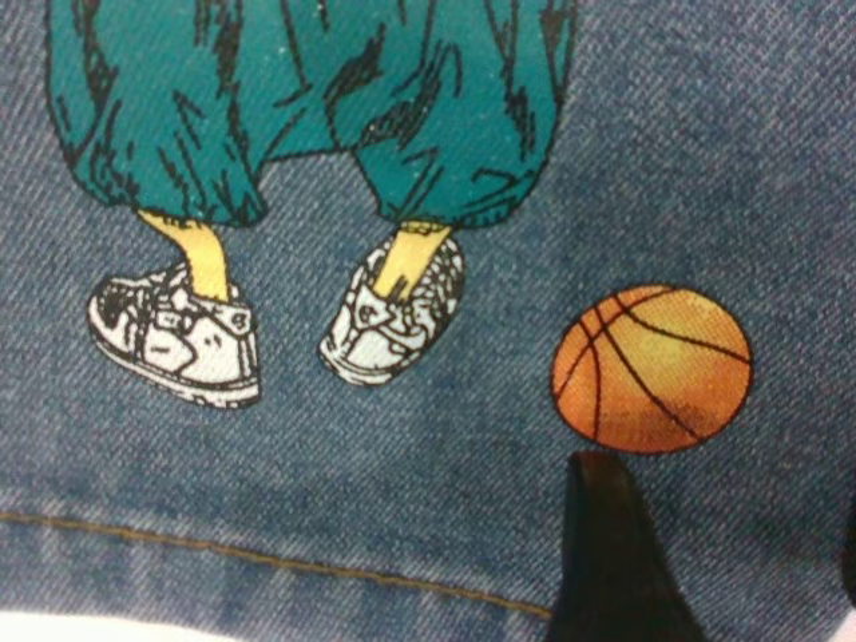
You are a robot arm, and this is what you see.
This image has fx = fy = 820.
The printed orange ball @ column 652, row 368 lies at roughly 11.9 centimetres from the camera.
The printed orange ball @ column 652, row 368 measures 2.8 centimetres across.
